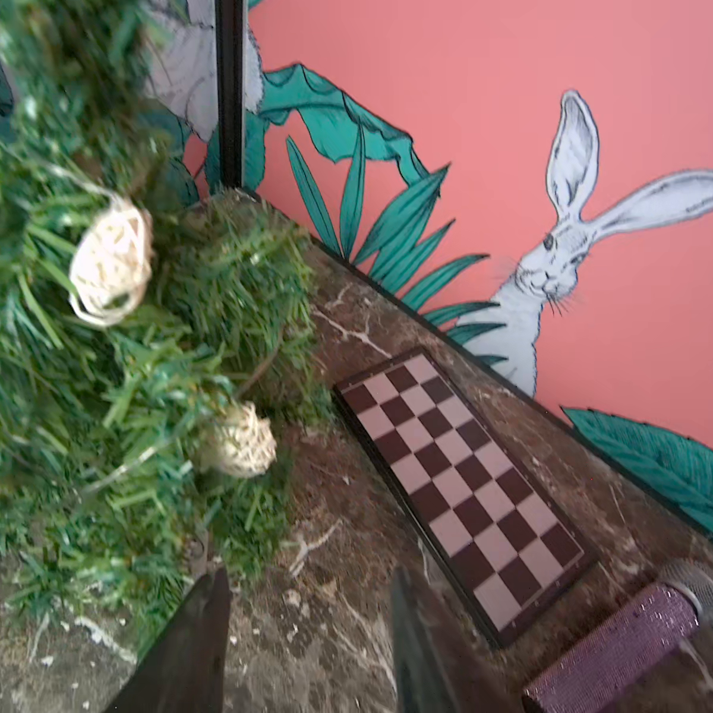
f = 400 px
Prompt: How long is the woven ball at x=109, y=273 (meters)? Roughly is fine. Tell me briefly.
Response: Somewhere around 0.04 meters.

Prompt: I need the actual distance from the purple glittery cylinder at x=647, y=627 to the woven ball at x=109, y=273, not the on-screen one. I need it in meters. Roughly is fine. Tell me briefly.
Response: About 0.50 meters.

